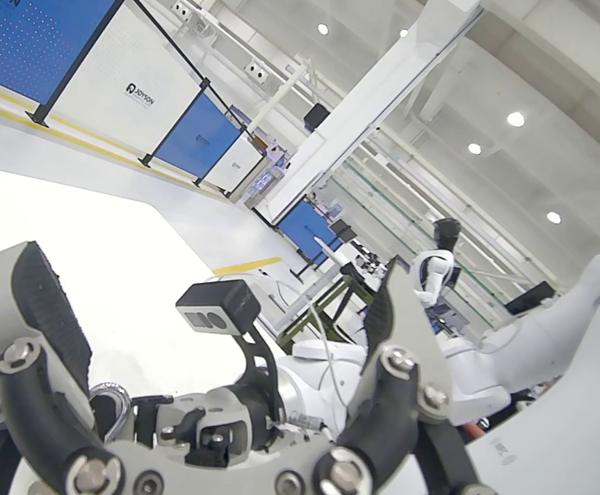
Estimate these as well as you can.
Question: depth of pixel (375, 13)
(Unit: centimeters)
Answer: That's 671.0cm.

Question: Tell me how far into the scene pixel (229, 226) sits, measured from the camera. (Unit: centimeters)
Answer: Approximately 417.8cm.

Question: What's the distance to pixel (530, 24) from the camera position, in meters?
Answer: Looks like 5.553m.

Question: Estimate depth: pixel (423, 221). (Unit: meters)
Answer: Depth: 7.405m.

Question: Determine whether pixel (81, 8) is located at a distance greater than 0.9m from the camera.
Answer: yep

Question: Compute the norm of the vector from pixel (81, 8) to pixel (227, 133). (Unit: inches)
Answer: ~103.4in

